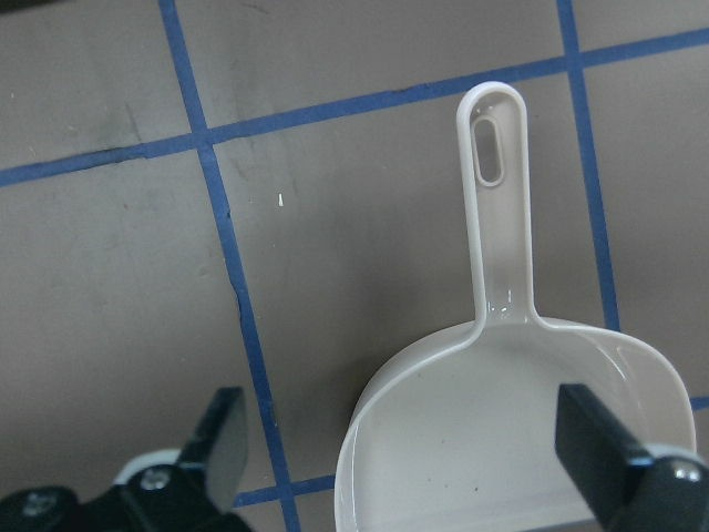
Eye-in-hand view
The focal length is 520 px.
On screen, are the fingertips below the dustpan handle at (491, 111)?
yes
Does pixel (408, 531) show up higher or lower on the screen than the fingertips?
lower
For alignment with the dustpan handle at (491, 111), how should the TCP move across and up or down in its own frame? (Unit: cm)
6.5 cm to the right; 9.8 cm up
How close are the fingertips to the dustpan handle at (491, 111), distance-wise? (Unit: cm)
22.6 cm
